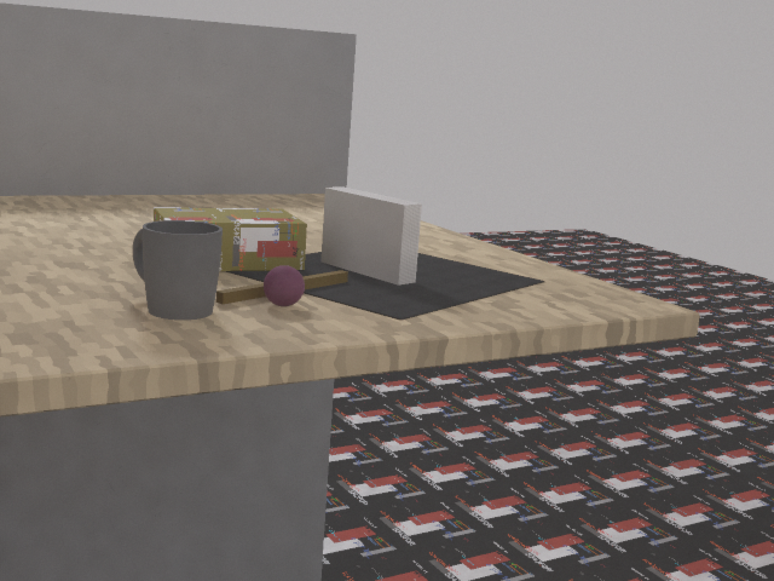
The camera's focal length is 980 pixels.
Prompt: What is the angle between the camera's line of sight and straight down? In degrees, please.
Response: 77°

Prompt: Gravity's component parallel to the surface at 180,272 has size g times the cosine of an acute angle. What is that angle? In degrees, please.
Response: 4°

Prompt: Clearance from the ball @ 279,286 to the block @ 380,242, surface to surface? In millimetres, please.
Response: 144 mm

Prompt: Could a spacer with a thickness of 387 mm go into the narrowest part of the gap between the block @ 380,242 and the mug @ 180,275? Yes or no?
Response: no

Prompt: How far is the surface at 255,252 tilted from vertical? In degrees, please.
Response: 0°

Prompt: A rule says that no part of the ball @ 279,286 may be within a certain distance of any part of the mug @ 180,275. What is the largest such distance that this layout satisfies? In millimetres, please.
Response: 49 mm

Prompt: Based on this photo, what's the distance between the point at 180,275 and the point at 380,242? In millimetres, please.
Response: 282 mm

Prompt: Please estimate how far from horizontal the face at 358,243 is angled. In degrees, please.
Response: 90°

